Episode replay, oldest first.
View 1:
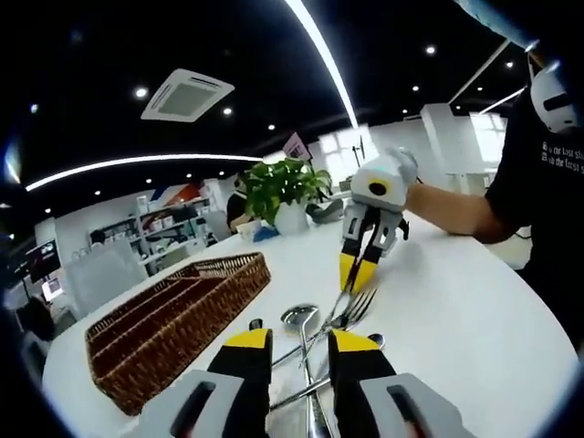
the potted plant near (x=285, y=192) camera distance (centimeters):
73
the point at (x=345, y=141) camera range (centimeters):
438
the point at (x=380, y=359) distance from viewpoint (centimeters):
7
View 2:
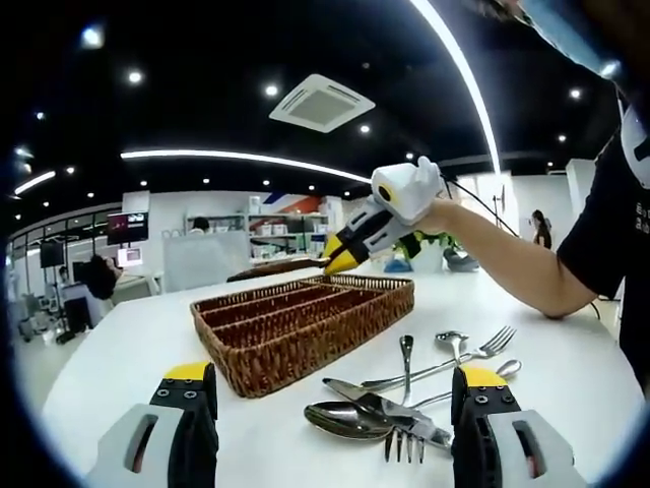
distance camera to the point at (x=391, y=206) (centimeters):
26
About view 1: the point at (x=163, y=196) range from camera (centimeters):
417
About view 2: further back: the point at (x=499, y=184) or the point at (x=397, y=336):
point at (x=499, y=184)
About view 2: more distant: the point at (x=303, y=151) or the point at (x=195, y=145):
point at (x=303, y=151)
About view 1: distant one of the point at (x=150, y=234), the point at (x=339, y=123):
point at (x=339, y=123)
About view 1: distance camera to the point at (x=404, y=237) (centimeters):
28
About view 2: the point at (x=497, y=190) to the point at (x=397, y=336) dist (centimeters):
497
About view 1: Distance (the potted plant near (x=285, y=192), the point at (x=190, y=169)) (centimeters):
507
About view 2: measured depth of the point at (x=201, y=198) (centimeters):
419
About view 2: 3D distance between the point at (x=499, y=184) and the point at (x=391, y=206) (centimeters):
498
